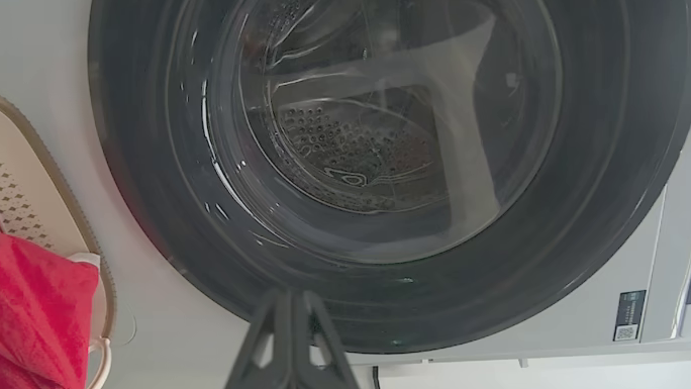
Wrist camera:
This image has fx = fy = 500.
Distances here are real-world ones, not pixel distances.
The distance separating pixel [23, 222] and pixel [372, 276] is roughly 12.9 inches.
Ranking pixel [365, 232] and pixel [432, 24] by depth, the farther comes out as pixel [365, 232].
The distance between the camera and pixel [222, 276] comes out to 17.4 inches.
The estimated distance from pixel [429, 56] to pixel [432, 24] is 1.0 inches.
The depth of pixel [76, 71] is 15.4 inches.
